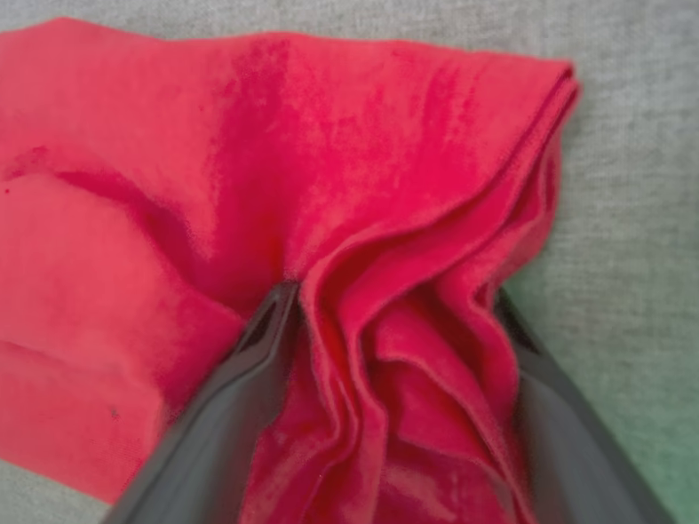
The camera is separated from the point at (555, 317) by 3 inches.
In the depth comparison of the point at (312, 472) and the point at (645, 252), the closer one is the point at (645, 252).
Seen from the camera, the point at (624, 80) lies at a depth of 3 inches.
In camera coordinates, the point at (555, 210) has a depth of 3 inches.
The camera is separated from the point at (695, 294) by 3 inches.
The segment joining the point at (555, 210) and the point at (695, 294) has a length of 1 inch.
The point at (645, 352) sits 3 inches from the camera.
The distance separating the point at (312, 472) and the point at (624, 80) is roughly 4 inches.
